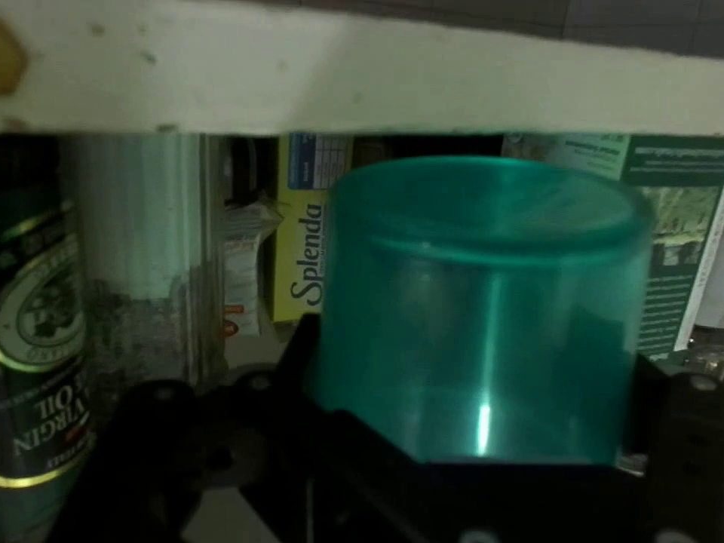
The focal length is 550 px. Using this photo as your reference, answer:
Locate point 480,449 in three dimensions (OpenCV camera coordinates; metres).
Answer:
(0.025, 0.039, 0.121)

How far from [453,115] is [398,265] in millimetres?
35

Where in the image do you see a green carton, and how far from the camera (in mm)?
(677, 249), 243 mm

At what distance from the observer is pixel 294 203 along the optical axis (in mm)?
334

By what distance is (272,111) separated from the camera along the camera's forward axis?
10.1 centimetres

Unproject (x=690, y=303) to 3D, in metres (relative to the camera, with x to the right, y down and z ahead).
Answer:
(0.150, 0.015, 0.260)

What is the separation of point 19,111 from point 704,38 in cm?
43.8

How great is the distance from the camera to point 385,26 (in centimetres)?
10.6

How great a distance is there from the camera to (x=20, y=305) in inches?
5.38

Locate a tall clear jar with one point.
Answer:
(140, 265)

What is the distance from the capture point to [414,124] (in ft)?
0.384

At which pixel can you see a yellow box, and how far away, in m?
(301, 249), 0.347 m

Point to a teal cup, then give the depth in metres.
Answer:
(487, 317), 0.114 metres

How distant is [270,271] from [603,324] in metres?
0.250

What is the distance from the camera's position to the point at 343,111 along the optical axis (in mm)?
108

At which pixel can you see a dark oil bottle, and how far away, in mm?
[32,332], 141 mm

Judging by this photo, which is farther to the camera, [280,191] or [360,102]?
[280,191]

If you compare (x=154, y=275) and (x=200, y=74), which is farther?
(x=154, y=275)

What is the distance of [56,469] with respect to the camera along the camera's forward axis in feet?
0.516

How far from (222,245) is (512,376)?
0.469 feet

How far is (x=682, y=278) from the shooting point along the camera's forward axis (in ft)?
0.824

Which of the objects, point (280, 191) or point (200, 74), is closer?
point (200, 74)
